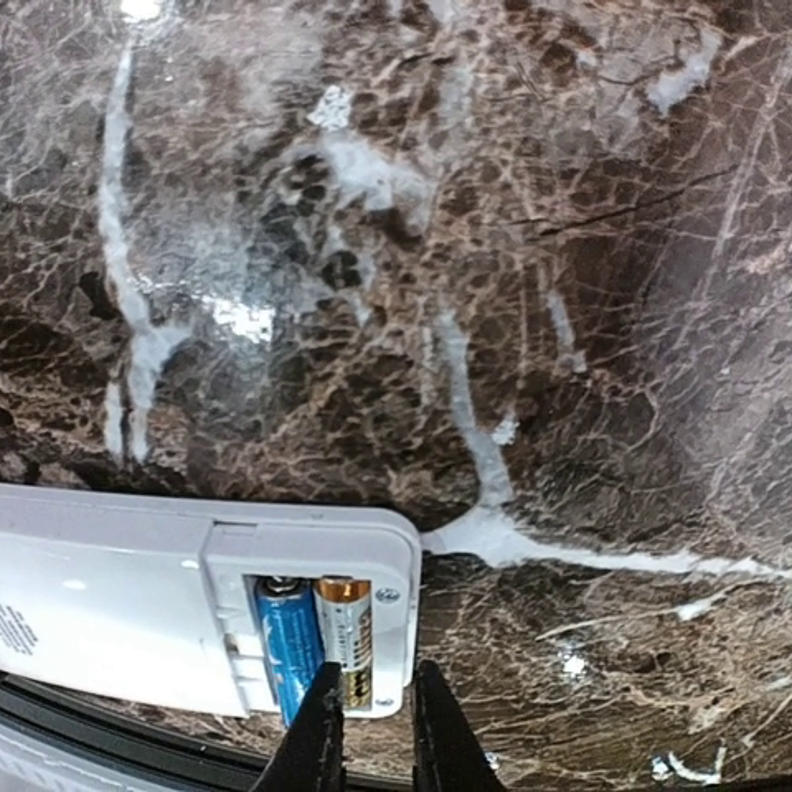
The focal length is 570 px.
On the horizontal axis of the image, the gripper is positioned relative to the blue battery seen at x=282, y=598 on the right.
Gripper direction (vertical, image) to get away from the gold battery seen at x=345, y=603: down.
